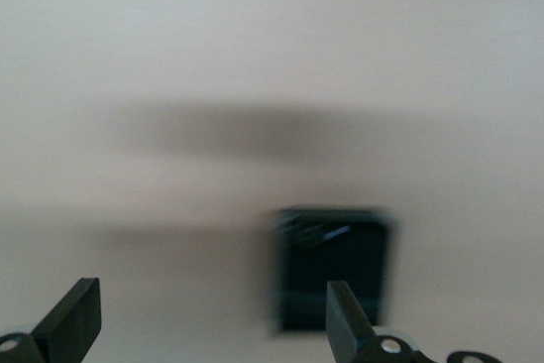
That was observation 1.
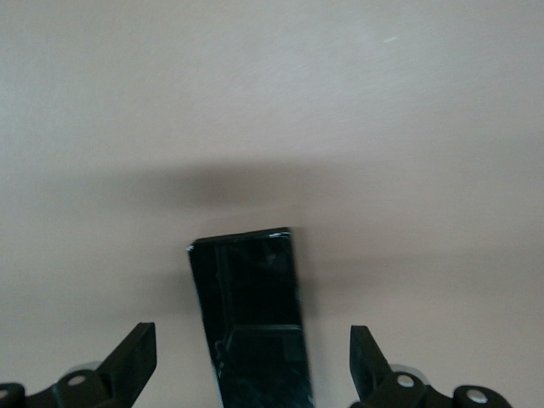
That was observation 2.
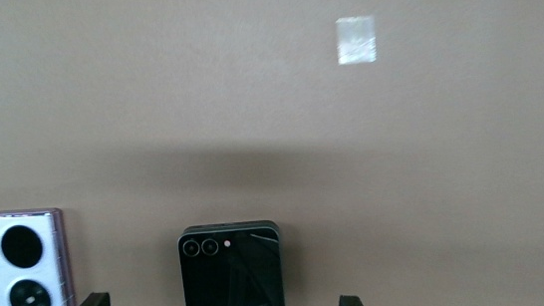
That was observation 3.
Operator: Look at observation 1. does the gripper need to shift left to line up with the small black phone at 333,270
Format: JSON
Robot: {"result": false}
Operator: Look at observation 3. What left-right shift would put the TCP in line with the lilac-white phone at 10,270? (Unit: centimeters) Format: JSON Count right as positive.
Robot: {"right_cm": -16.2}
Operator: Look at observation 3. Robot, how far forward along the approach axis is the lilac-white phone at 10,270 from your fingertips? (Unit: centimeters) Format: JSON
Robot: {"result_cm": 10.8}
